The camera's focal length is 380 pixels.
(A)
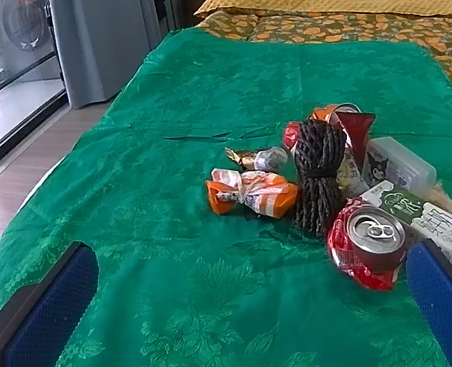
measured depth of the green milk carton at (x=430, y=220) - 31.6 centimeters
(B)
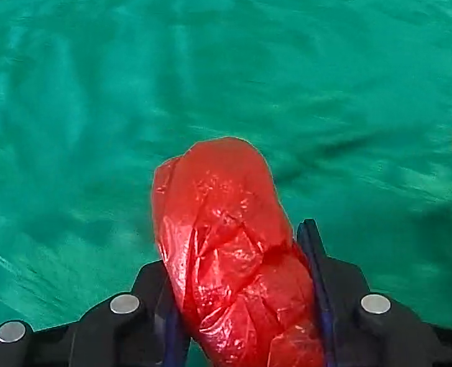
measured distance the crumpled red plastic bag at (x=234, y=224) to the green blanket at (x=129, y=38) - 19.3 centimeters
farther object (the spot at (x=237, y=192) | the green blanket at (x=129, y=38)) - the green blanket at (x=129, y=38)
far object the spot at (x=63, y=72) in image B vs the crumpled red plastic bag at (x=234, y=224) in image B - the spot at (x=63, y=72) in image B
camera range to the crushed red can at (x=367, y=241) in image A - 29.1 centimeters
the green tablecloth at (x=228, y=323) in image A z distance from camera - 30.0 centimeters
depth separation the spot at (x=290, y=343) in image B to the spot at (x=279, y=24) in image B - 18.1 centimeters
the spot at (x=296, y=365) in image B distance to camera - 7.3 centimeters
